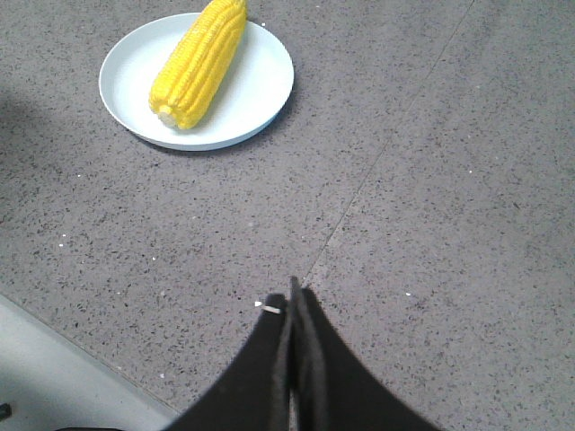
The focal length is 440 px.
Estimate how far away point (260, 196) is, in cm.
37.7
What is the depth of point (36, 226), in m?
0.354
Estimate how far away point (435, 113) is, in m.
0.438
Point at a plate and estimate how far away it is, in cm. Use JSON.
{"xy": [254, 90], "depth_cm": 44.0}
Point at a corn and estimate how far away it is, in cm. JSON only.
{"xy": [184, 87], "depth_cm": 37.7}
